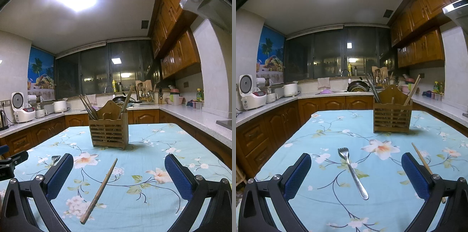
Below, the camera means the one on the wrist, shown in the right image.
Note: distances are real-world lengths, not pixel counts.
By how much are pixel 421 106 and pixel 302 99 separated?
5.033 ft

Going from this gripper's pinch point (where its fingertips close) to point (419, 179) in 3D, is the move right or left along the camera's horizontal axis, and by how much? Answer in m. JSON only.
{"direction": "right", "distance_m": 0.045}

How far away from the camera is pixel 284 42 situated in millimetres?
1665

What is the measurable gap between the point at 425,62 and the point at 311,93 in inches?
75.84

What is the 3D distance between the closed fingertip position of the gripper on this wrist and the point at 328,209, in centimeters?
12.5

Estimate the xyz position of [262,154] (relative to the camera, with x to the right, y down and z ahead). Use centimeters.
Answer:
(-86.1, 35.1, 76.5)

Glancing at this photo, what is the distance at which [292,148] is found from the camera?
341 mm

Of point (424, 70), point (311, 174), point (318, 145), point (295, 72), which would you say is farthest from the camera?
point (295, 72)

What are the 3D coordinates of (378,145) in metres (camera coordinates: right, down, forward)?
(0.082, 0.091, 0.330)

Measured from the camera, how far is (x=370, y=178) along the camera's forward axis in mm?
208

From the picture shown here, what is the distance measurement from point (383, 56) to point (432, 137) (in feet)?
6.825

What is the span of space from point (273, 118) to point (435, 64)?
2.147 m

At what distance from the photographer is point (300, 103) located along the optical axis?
1544 mm

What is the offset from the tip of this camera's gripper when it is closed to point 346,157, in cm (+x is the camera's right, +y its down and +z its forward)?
(-1.8, 6.8, 15.5)

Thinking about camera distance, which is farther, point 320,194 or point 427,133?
point 427,133

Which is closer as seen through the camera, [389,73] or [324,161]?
[324,161]

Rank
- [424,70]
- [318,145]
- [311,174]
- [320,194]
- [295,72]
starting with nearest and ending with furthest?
[320,194], [311,174], [318,145], [424,70], [295,72]

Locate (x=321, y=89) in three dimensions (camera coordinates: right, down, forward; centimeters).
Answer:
(-56.9, -50.2, 200.2)

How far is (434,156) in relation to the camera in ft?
0.771

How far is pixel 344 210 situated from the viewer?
5.45 inches

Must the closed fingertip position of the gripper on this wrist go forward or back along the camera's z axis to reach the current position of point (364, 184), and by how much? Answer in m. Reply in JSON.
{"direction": "forward", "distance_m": 0.068}

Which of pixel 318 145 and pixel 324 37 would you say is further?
pixel 324 37

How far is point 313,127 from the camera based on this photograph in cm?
51.9

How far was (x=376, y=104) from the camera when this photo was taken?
39.2 centimetres

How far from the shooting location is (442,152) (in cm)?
24.0

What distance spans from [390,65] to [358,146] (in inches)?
84.00

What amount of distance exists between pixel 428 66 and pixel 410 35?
0.553m
